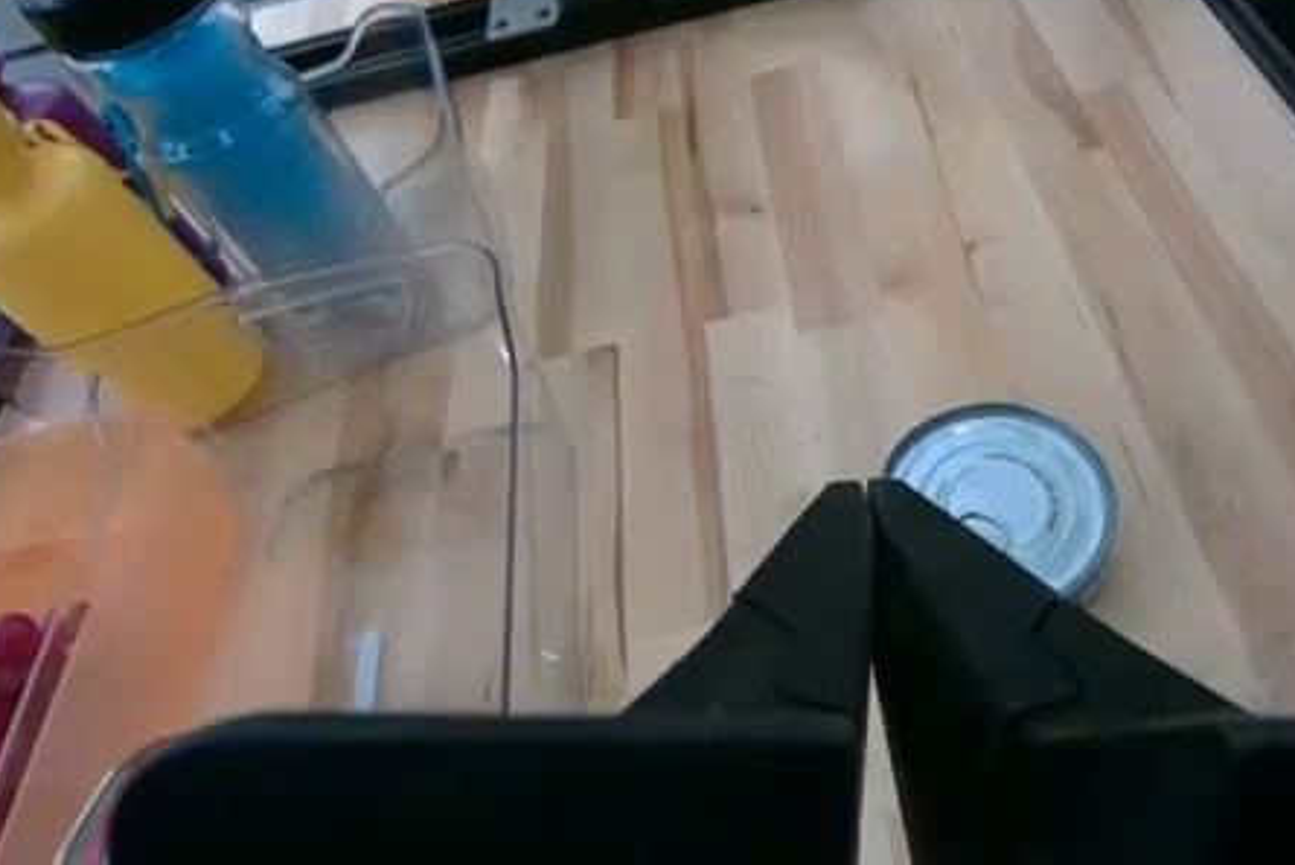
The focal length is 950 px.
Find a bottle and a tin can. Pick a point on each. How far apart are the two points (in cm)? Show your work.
Bottle: at (48, 234), depth ≈ 38.8 cm
Tin can: at (996, 461), depth ≈ 35.3 cm
Difference across the image ≈ 39.6 cm
Depth difference = 38.8 - 35.3 = 3.5 cm
Distance = sqrt(difference across the image^2 + depth difference^2) = sqrt(39.6^2 + 3.5^2) = 39.8 cm
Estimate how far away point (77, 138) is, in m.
0.43
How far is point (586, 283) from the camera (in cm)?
49.9
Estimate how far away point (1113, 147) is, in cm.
49.0
